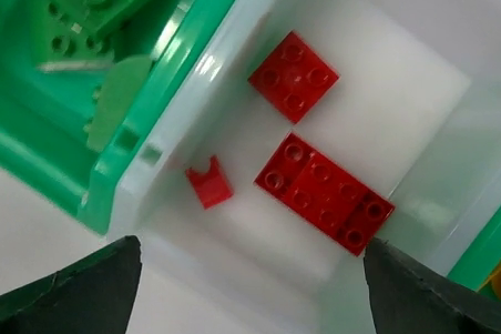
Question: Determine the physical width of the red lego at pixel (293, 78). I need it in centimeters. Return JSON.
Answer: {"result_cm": 3.1}

